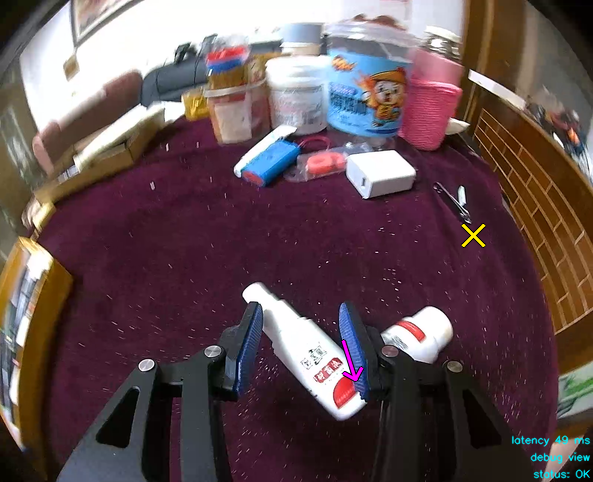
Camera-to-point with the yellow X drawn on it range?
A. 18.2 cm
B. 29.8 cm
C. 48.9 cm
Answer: A
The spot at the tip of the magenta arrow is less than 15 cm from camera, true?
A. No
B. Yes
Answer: B
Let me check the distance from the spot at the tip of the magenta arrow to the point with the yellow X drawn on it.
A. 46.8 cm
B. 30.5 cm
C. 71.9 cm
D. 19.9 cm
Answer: D
